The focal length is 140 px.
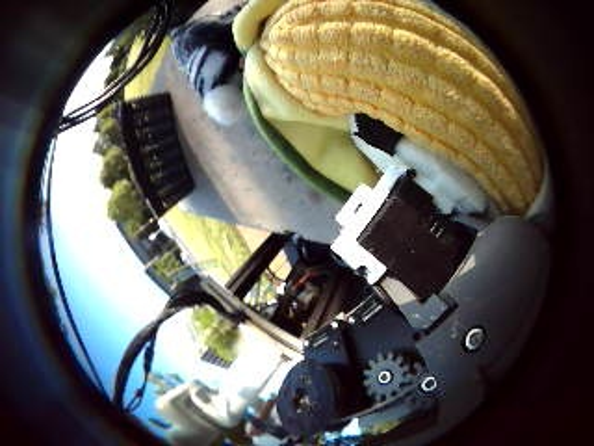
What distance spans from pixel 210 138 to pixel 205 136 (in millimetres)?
20

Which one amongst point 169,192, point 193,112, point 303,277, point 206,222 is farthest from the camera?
point 206,222

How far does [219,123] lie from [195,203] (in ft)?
1.34

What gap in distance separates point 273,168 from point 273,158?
0.01 metres

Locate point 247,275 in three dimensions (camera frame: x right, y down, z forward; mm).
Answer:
(-133, 155, 361)

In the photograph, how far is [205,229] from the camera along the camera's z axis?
2.74 meters

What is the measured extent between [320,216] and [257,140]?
0.485 ft

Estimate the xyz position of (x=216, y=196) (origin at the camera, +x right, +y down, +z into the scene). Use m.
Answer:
(-0.217, -0.064, 0.349)

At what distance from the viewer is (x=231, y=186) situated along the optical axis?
0.29 m

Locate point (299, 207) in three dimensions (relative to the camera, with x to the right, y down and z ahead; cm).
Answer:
(0.6, -2.0, 22.7)

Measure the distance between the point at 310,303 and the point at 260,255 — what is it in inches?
10.67

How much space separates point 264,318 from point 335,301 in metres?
0.18

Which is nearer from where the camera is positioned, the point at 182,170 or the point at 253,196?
the point at 253,196

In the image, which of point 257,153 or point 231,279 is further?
point 231,279

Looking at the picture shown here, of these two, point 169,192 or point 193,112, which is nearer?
point 193,112

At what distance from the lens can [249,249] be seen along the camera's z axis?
193.4 centimetres

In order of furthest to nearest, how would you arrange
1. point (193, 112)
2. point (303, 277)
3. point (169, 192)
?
point (303, 277), point (169, 192), point (193, 112)

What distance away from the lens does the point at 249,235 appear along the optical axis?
1640 mm

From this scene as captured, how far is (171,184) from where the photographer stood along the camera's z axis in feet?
0.99

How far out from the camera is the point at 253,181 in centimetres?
24.1

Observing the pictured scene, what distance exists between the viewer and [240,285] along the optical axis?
33.9 centimetres

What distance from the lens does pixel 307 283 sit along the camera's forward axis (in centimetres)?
43.5

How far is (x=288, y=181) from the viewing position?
0.667 feet
